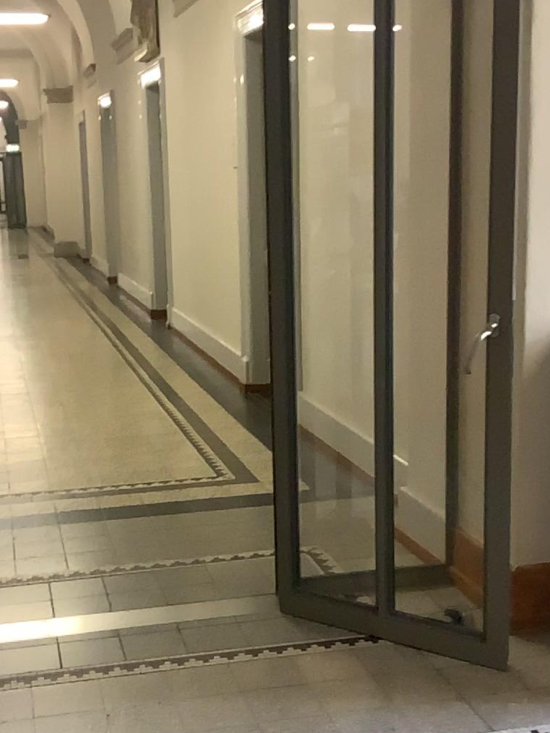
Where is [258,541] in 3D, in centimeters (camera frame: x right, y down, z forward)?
(-7, 71, 465)

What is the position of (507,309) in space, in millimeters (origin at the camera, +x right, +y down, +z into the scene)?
(658, -162, 3306)

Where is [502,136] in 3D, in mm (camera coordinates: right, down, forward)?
(626, -637, 3233)

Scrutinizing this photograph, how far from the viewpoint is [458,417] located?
3506mm

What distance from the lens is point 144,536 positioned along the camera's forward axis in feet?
15.5

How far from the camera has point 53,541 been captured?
4677 millimetres

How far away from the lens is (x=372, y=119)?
3.92m

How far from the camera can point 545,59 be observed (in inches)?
138

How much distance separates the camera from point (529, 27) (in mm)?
3350

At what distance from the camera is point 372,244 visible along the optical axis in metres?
3.88

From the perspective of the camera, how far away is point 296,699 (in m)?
3.29

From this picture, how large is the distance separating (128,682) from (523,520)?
138 centimetres

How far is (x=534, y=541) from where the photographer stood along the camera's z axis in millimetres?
3814
